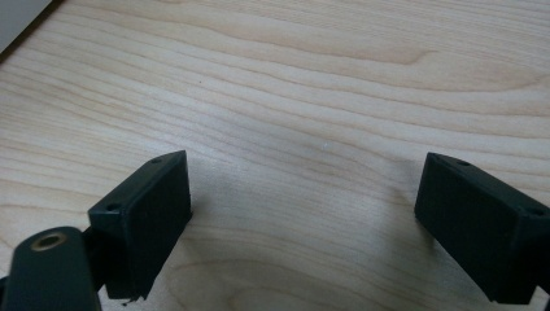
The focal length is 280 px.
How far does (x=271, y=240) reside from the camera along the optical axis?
96 mm

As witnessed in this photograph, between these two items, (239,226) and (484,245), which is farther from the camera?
(239,226)

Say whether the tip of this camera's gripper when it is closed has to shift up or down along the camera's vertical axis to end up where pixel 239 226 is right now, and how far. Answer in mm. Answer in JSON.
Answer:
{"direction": "down", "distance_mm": 18}

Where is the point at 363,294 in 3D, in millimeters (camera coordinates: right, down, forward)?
(28, 44, 88)

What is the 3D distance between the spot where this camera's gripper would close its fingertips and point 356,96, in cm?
4.3

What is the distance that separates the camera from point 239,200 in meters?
0.10

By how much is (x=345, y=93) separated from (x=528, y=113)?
7.7 cm

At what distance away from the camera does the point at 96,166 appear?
109 mm

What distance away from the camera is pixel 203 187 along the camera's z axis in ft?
0.34

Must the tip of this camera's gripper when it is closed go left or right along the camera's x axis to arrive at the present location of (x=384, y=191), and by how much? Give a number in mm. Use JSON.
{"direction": "right", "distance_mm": 31}

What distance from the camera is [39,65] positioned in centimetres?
13.4

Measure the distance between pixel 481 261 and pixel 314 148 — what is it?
6.3 cm

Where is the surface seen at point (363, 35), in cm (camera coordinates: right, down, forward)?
(4.5, -6.0, 14.1)

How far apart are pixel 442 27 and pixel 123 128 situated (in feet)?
0.53

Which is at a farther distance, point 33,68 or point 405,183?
point 33,68

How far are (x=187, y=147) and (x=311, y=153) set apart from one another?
0.05m

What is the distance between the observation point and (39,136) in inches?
4.56

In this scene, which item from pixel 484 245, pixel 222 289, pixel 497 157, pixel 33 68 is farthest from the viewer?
pixel 33 68

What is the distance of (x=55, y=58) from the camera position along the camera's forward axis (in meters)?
0.14

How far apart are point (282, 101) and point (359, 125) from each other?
0.03 m

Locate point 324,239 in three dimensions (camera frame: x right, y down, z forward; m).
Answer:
(0.017, 0.028, 0.096)

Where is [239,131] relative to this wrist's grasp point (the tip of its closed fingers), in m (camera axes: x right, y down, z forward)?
(-0.023, -0.016, 0.003)

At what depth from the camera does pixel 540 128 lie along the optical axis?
0.12 m

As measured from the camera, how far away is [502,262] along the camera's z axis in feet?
0.19

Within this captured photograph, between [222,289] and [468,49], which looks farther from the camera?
[468,49]

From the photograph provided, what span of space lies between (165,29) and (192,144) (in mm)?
73

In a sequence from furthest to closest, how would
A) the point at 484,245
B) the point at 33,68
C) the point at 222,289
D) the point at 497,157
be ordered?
the point at 33,68, the point at 497,157, the point at 222,289, the point at 484,245
